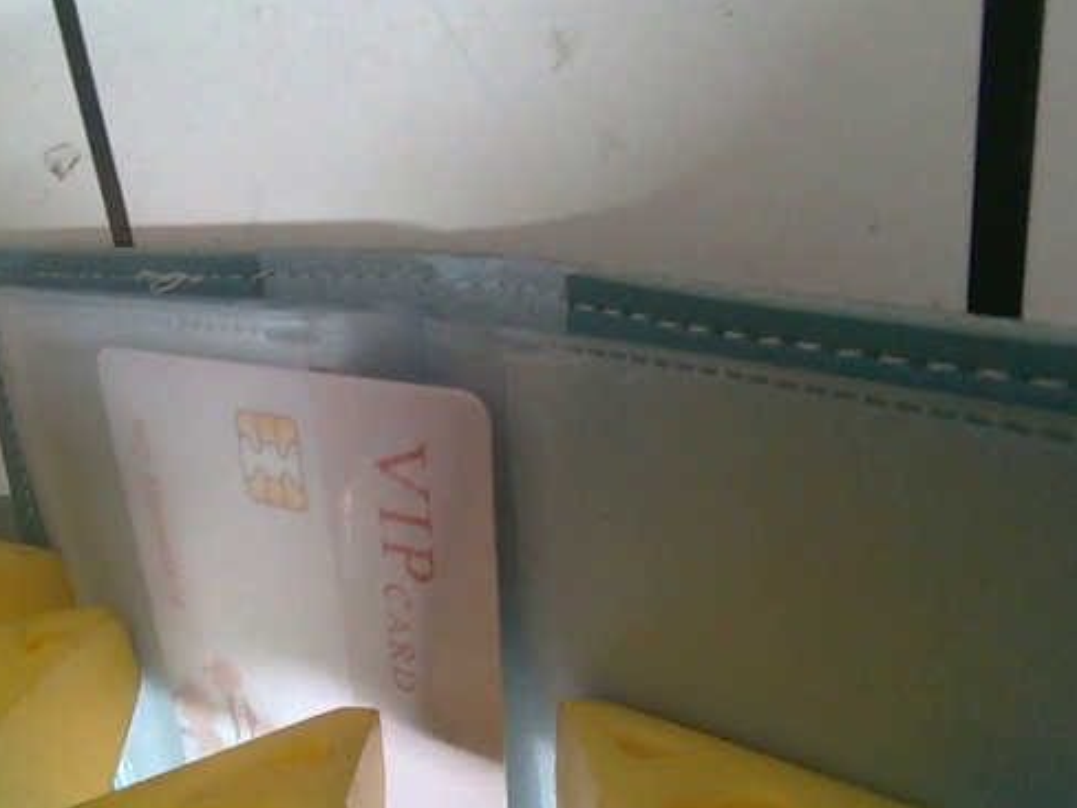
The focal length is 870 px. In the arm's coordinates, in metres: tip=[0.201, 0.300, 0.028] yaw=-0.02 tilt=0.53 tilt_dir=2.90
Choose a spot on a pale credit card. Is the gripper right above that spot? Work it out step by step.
Pale credit card: pixel (310, 506)
Spot straight below the gripper: (470, 749)
Error right in the picture ≈ -0.019 m
Error up in the picture ≈ 0.026 m
Picture right, in the arm's axes = (cos(yaw), sin(yaw)) = (cos(-0.02), sin(-0.02)) = (1.000, -0.020)
Picture up, in the arm's axes = (-sin(yaw), cos(yaw)) = (0.020, 1.000)
Move = error right × picture right + error up × picture up = -0.019 × (1.000, -0.020) + 0.026 × (0.020, 1.000) = (-0.018, 0.026) m
Goal = tip + move = (0.201, 0.300) + (-0.018, 0.026) = (0.183, 0.326) m
Distance to move = √((-0.018)² + 0.026²) = 0.032 m
Lined up (within 0.02 m)? 0.032 ≥ 0.02, so no
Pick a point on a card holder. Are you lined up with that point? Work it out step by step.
Card holder: pixel (835, 539)
Spot straight below the gripper: (470, 749)
Error right in the picture ≈ 0.032 m
Error up in the picture ≈ 0.033 m
Picture right, in the arm's axes = (cos(yaw), sin(yaw)) = (cos(-0.02), sin(-0.02)) = (1.000, -0.020)
Picture up, in the arm's axes = (-sin(yaw), cos(yaw)) = (0.020, 1.000)
Move = error right × picture right + error up × picture up = 0.032 × (1.000, -0.020) + 0.033 × (0.020, 1.000) = (0.033, 0.032) m
Goal = tip + move = (0.201, 0.300) + (0.033, 0.032) = (0.234, 0.332) m
Distance to move = √(0.033² + 0.032²) = 0.046 m
Lined up (within 0.02 m)? 0.046 ≥ 0.02, so no
